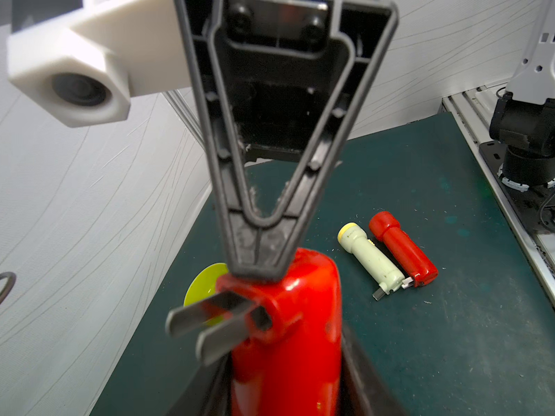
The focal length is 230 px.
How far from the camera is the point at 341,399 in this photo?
0.077 meters

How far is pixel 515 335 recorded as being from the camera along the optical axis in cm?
26.6

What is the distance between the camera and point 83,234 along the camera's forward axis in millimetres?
500

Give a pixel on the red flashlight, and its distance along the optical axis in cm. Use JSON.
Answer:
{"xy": [291, 341], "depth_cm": 6.5}

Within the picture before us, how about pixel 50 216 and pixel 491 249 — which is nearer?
pixel 491 249

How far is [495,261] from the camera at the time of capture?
318 millimetres

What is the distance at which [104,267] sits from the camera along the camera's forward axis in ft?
1.723

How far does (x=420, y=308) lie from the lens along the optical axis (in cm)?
32.5

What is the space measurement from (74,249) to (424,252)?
653 millimetres

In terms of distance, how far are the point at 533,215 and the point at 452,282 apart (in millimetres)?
150

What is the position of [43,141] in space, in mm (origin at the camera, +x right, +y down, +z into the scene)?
(-450, -120, 462)

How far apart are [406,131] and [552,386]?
0.482 metres

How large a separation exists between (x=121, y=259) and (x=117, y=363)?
20.2 centimetres

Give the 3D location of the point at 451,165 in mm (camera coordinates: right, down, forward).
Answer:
(345, -80, 447)

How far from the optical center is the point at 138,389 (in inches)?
17.48

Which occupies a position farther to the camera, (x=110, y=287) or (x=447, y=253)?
(x=110, y=287)

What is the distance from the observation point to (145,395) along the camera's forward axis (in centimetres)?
43.1

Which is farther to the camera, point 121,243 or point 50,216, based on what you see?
point 121,243
